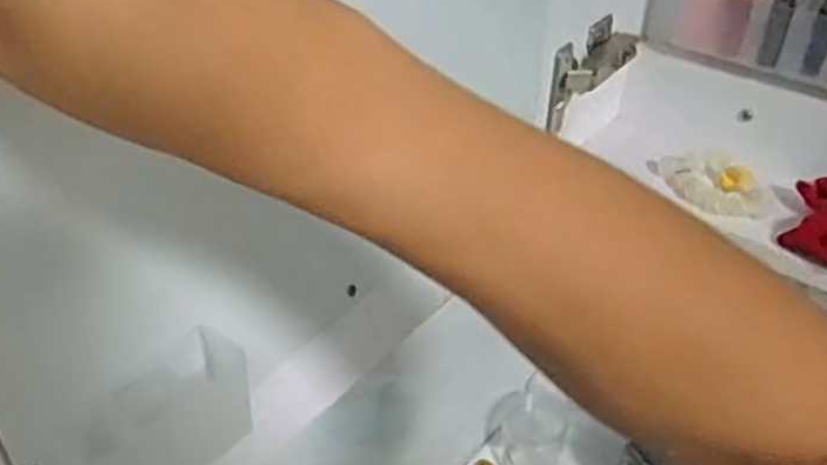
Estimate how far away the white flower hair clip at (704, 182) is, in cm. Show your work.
Opposite edges: (649, 161), (774, 204)
Real span ≈ 9.1 cm
Span in the image = √((774 − 649)² + (204 − 161)²) = 132 px
Focal length ≈ 850 px
Distance from the camera = focal length × real span ÷ span in the image = 850 × 9.1 ÷ 132 = 58.6 cm
